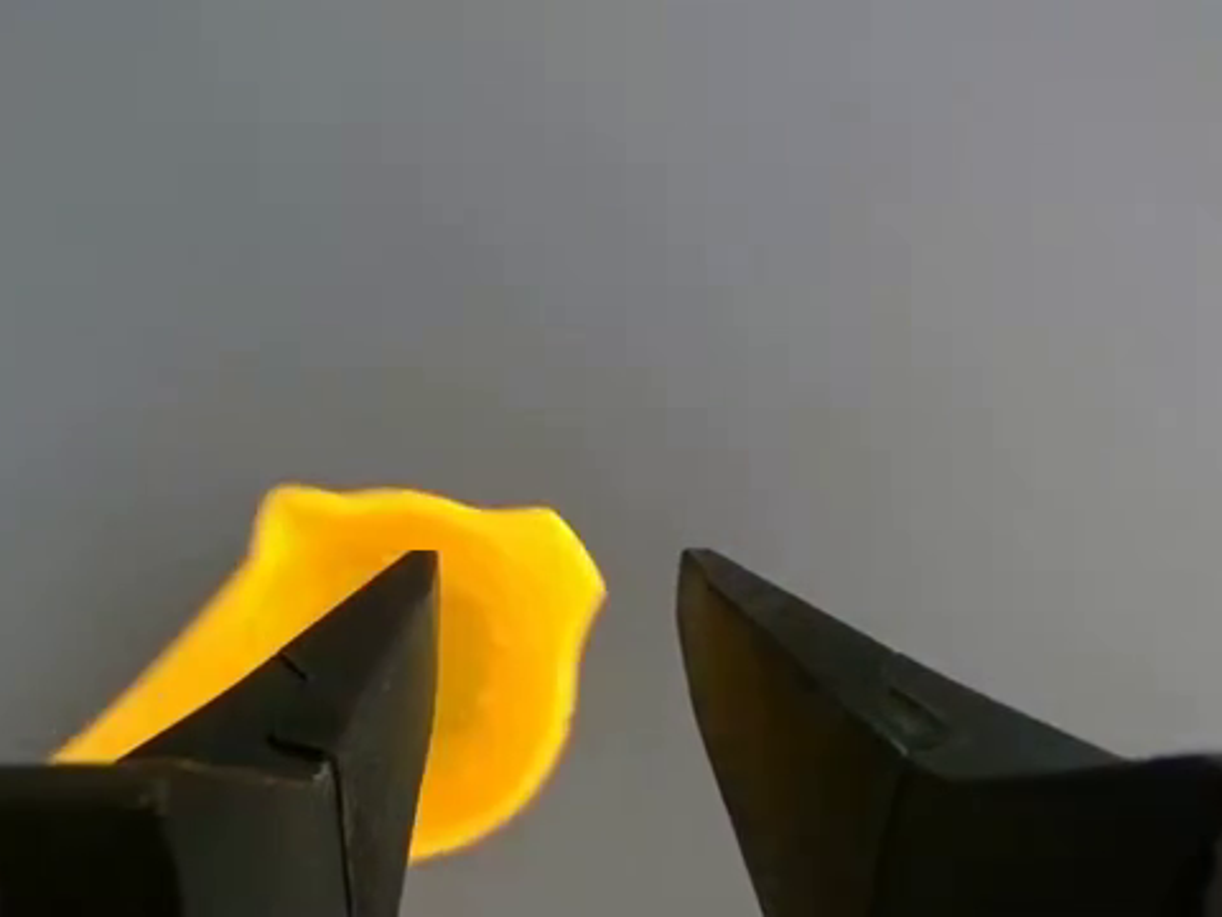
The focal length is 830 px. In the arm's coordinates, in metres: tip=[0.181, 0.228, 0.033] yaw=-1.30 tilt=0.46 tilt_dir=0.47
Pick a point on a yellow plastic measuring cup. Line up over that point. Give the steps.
Yellow plastic measuring cup: at (523, 589)
Where the gripper would land: (585, 599)
Offset right in the image ≈ -0.008 m
Offset up in the image ≈ 0.000 m
Image right, in the arm's axes = (cos(yaw), sin(yaw)) = (cos(-1.30), sin(-1.30)) = (0.267, -0.964)
Image up, in the arm's axes = (-sin(yaw), cos(yaw)) = (0.964, 0.267)
Move = offset right × image right + offset up × image up = -0.008 × (0.267, -0.964) + 0.000 × (0.964, 0.267) = (-0.002, 0.008) m
New position = tip + move = (0.181, 0.228) + (-0.002, 0.008) = (0.179, 0.236) m
Length of the move = √((-0.002)² + 0.008²) = 0.008 m
Lined up before moving (within 0.02 m)? 0.008 < 0.02, so yes
